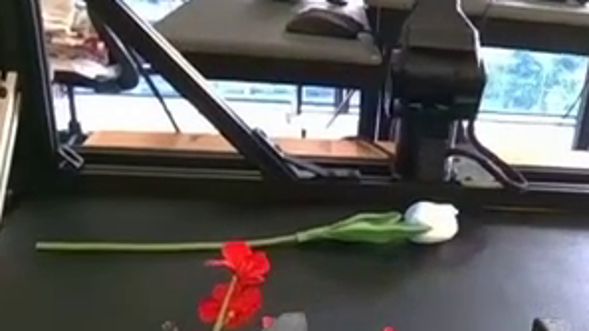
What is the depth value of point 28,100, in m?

Roughly 0.598 m from the viewpoint.

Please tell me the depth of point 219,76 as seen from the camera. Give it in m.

I'd say 1.031 m.

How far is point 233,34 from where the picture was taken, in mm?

1074 mm or so.

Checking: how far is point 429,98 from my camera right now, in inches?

I'd say 22.5 in.

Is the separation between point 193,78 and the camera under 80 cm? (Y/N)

Y.

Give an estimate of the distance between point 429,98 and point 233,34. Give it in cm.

It's about 56.5 cm.

